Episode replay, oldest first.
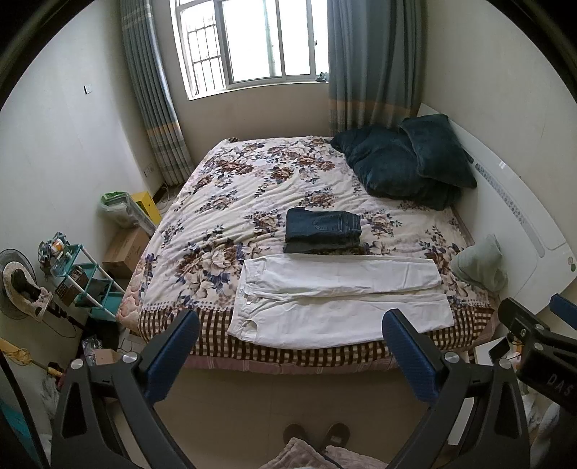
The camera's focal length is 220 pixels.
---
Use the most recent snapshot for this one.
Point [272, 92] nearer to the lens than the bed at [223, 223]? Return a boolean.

false

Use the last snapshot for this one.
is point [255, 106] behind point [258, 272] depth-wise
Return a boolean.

true

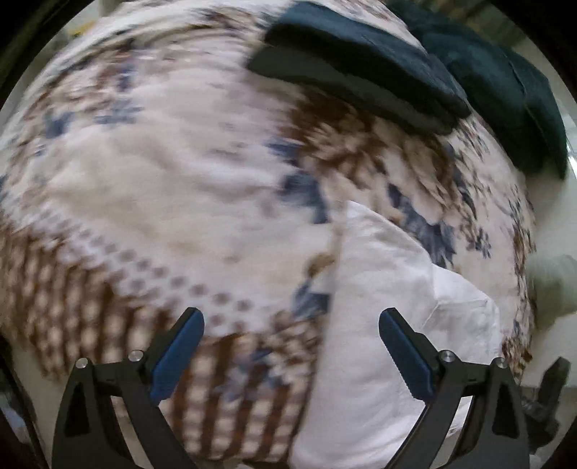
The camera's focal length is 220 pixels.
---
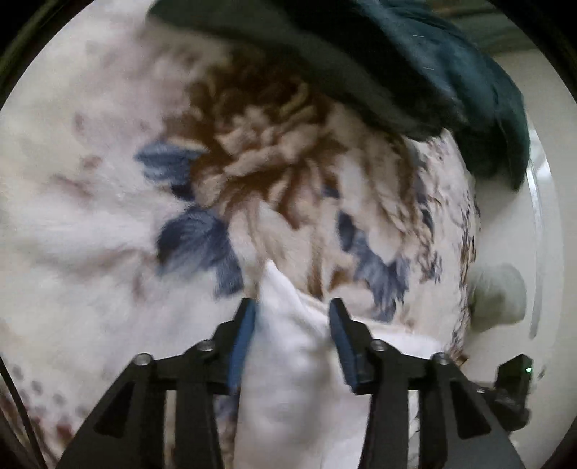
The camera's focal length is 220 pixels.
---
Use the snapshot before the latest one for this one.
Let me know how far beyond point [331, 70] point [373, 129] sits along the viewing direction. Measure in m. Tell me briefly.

Around 0.06 metres, I think.

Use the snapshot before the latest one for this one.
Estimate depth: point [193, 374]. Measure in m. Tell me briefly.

Close to 0.17 metres.

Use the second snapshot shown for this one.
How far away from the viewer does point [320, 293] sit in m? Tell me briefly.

0.23 metres, roughly.

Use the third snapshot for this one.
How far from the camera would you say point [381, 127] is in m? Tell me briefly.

I'd estimate 0.25 metres.

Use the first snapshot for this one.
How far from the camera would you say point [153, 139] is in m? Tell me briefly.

It's 2.05 metres away.

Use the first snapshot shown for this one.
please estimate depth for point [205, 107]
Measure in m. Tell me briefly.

Maybe 1.95 metres.

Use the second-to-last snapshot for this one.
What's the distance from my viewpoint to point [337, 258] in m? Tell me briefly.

Roughly 0.24 metres from the viewpoint.

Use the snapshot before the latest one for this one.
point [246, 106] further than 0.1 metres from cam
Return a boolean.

true

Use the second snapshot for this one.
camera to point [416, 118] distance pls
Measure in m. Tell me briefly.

0.28 metres.

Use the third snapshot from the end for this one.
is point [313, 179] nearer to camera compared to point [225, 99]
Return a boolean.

true

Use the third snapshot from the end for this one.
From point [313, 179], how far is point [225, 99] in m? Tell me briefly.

That's roughly 1.55 metres.

